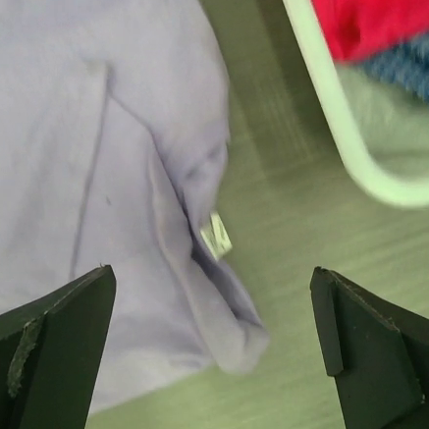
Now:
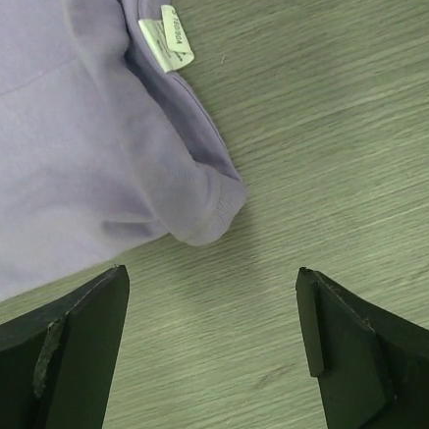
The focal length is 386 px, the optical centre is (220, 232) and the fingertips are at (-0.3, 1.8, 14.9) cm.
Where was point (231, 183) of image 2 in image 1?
[260, 335]
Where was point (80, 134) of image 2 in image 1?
[153, 297]
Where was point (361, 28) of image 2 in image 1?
[338, 226]
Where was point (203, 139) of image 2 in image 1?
[240, 304]
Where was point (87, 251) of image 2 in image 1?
[153, 380]
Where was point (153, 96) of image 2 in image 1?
[210, 278]
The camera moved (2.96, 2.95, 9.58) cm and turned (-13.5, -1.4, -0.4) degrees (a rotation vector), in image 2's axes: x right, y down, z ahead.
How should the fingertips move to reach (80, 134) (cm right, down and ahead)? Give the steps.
In image 1: (153, 297)
Lens distortion: small
Corrected for the turn = (153, 297) rotated by (13.5, 1.4, 0.4) degrees = (163, 205)
Shift in x = 163 - 80 = 83 px
Pixels from centre = 163 - 220 = -57 px
Depth = (focal length · move right - pixels from centre · move ahead) / shift = (386 · 2.96 - (-57) · 9.58) / 83 = (1142.56 - (-546.06)) / 83 = 1688.62 / 83 = 20.3 cm
Right of the camera = (x - centre x) · depth / focal length = (80 - 220) · 20.3 / 386 = -7.4 cm
Down from the camera = (y - centre y) · depth / focal length = (134 - 232) · 20.3 / 386 = -5.2 cm
From the fingertips = (right, down, depth) - fingertips = (-7.4, -5.2, 20.3) - (-0.3, 1.8, 14.9) = (-7.1, -7.0, 5.4) cm
Is that point where the fingertips would close? no
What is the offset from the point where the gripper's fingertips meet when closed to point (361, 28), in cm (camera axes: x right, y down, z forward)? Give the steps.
In image 1: (338, 226)
Lens distortion: small
Corrected for the turn = (338, 226) rotated by (13.5, 1.4, 0.4) degrees = (353, 133)
Shift in y = 133 - 28 = 105 px
Pixels from centre = 133 - 232 = -99 px
Depth = (focal length · move down - pixels from centre · move ahead) / shift = (386 · 2.95 - (-99) · 9.58) / 105 = (1138.7 - (-948.42)) / 105 = 2087.12 / 105 = 19.9 cm
Right of the camera ≈ 7.4 cm
Down from the camera ≈ -10.6 cm
From the fingertips = (right, down, depth) - fingertips = (7.4, -10.6, 19.9) - (-0.3, 1.8, 14.9) = (7.7, -12.4, 5.0) cm
Is that point where the fingertips would close? no
